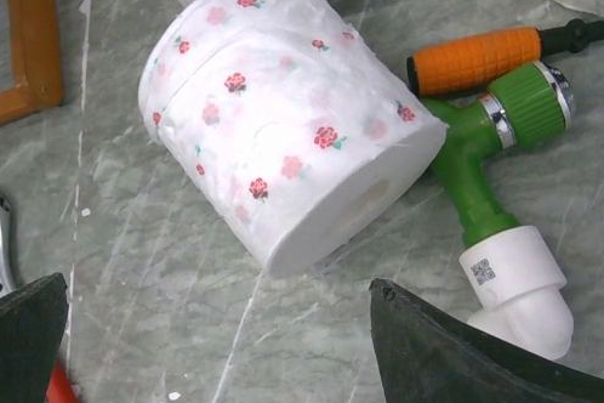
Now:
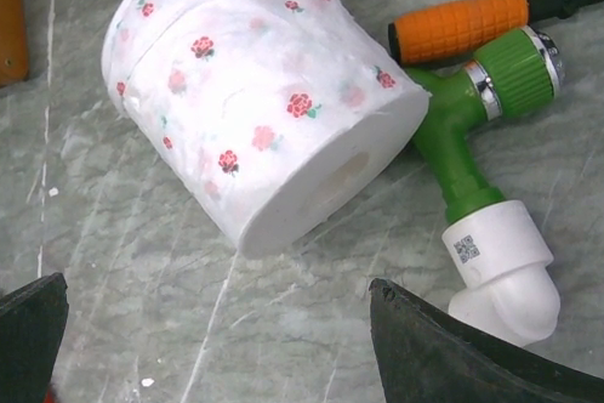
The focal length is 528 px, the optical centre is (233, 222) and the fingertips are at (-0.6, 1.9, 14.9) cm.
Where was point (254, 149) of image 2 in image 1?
[283, 177]
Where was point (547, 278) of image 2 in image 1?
[561, 300]
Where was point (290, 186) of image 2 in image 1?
[316, 212]
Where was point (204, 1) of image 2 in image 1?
[236, 40]
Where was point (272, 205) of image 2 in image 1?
[299, 229]
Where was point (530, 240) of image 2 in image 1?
[544, 264]
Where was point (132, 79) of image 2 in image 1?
[168, 110]
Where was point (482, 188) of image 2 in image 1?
[497, 214]
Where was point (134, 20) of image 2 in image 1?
[170, 56]
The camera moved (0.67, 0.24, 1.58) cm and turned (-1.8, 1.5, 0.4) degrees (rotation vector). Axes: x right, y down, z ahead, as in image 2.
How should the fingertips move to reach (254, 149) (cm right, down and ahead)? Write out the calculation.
Same point in image 1: (283, 177)
Lens distortion: small
Without the rotation = (283, 177) rotated by (1.8, -1.5, -0.4) degrees = (269, 160)
Shift in x = 269 - 254 = 15 px
Pixels from centre = 269 - 233 = 36 px
Depth = (focal length * move right - pixels from centre * move ahead) / shift = (528 * 0.67 - 36 * 1.58) / 15 = (353.76 - 56.88) / 15 = 296.88 / 15 = 19.8 cm
Right of the camera = (x - centre x) * depth / focal length = (254 - 233) * 19.8 / 528 = 0.8 cm
Down from the camera = (y - centre y) * depth / focal length = (149 - 222) * 19.8 / 528 = -2.7 cm
From the fingertips = (right, down, depth) - fingertips = (0.8, -2.7, 19.8) - (-0.6, 1.9, 14.9) = (1.4, -4.6, 4.9) cm
Would closing now pinch that exact spot? no
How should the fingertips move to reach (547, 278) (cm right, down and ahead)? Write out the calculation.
Same point in image 1: (561, 300)
Lens distortion: small
Without the rotation = (561, 300) rotated by (1.8, -1.5, -0.4) degrees = (541, 280)
Shift in x = 541 - 547 = -6 px, too small to triangulate
Depth ~ 22.2 cm
Right of the camera = (x - centre x) * depth / focal length = (547 - 233) * 22.2 / 528 = 13.2 cm
Down from the camera = (y - centre y) * depth / focal length = (278 - 222) * 22.2 / 528 = 2.4 cm
From the fingertips = (right, down, depth) - fingertips = (13.2, 2.4, 22.2) - (-0.6, 1.9, 14.9) = (13.8, 0.5, 7.3) cm
Would closing now pinch that exact spot? no
